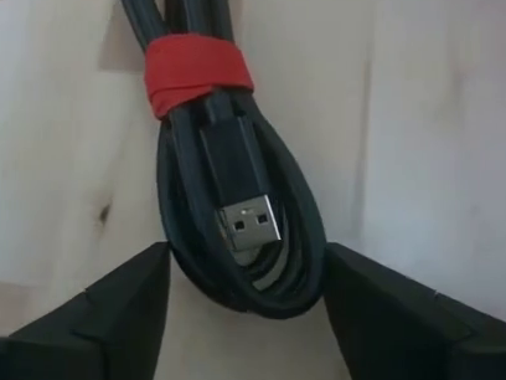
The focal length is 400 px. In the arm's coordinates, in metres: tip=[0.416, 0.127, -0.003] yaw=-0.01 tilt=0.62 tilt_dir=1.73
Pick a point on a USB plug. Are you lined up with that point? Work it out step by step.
USB plug: at (247, 225)
Where the gripper would land if it went straight down: (247, 256)
Error right in the picture: about 0.001 m
Error up in the picture: about 0.007 m
Picture right, in the arm's axes = (cos(yaw), sin(yaw)) = (cos(-0.01), sin(-0.01)) = (1.000, -0.010)
Picture up, in the arm's axes = (-sin(yaw), cos(yaw)) = (0.010, 1.000)
Move = error right * picture right + error up * picture up = 0.001 * (1.000, -0.010) + 0.007 * (0.010, 1.000) = (0.001, 0.007) m
Goal = tip + move = (0.416, 0.127) + (0.001, 0.007) = (0.417, 0.134) m
Length of the move = sqrt(0.001^2 + 0.007^2) = 0.007 m
Lined up (within 0.02 m)? 0.007 < 0.02, so yes
